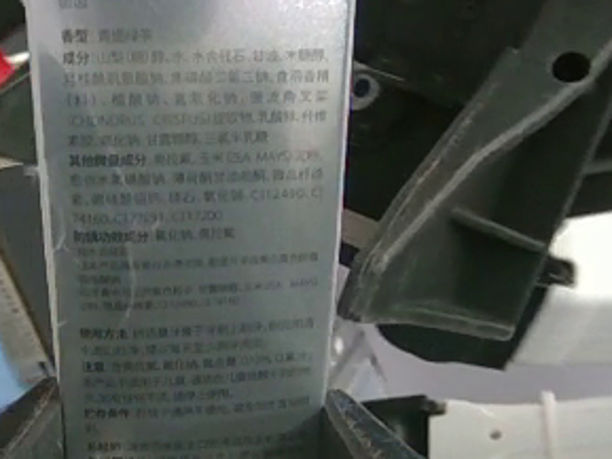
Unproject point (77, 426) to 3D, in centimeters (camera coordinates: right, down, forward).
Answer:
(-3.6, 3.1, 12.4)

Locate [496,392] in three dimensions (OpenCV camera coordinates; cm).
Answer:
(17.9, 15.5, 80.4)

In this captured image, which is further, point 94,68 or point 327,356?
point 327,356

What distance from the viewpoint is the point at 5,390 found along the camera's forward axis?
36.1cm

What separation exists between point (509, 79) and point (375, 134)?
0.059 meters

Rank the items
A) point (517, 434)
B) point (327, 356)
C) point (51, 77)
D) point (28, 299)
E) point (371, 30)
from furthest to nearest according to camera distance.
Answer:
point (517, 434) > point (28, 299) > point (371, 30) > point (327, 356) > point (51, 77)

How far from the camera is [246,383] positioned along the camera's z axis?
12.9 centimetres

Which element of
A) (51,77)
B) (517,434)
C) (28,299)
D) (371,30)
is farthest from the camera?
(517,434)

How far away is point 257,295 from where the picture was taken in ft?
0.410

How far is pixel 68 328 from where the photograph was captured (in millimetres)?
120

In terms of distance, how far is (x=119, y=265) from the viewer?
119mm

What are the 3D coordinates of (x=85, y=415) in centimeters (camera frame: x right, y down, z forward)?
(-3.4, 2.9, 12.4)

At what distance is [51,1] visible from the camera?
108mm

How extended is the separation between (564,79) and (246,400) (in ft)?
0.373

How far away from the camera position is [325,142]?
121 millimetres

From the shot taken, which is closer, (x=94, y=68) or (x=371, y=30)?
(x=94, y=68)

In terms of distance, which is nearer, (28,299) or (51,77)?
(51,77)

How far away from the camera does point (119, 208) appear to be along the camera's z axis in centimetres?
11.7

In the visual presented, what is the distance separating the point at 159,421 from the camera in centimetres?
12.7

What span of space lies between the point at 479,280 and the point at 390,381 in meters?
0.639

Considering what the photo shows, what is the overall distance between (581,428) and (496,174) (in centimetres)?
30.9

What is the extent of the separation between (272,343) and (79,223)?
0.114ft

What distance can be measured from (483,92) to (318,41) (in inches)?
3.06
